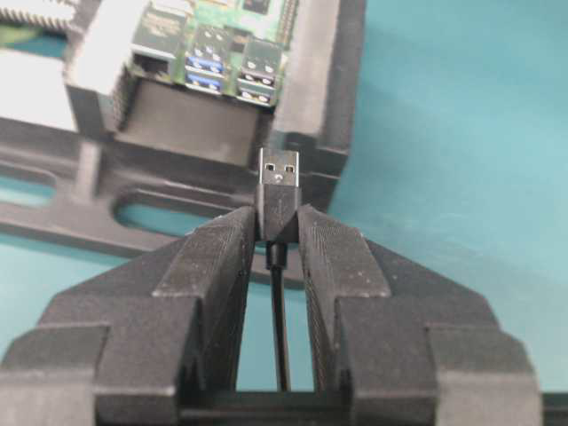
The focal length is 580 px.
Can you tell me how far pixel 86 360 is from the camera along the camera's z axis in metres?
0.070

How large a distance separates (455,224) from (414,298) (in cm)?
16.8

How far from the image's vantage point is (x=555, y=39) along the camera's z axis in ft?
1.040

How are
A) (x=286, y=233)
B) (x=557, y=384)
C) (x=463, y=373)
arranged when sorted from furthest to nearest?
(x=557, y=384) → (x=286, y=233) → (x=463, y=373)

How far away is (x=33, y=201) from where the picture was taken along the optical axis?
0.692 ft

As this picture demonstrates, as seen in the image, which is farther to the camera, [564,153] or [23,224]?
[564,153]

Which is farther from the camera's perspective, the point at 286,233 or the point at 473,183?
the point at 473,183

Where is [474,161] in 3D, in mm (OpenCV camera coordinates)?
(89, -28, 265)

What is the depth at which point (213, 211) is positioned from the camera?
0.219 meters

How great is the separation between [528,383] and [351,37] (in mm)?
182

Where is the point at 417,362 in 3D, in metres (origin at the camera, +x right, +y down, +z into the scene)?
(0.017, 0.018, 0.072)

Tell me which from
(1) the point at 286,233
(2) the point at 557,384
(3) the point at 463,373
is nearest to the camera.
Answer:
(3) the point at 463,373

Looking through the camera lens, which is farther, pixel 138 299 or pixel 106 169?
pixel 106 169

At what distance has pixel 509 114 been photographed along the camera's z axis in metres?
0.284

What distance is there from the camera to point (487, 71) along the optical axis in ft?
0.973

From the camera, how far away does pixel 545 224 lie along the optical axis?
9.99 inches

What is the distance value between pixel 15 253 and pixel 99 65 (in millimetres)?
75

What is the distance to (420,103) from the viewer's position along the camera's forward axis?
0.278 metres

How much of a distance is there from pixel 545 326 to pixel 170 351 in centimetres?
20.2

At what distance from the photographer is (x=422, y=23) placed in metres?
0.308

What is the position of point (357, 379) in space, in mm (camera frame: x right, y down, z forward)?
(9, 19, 70)
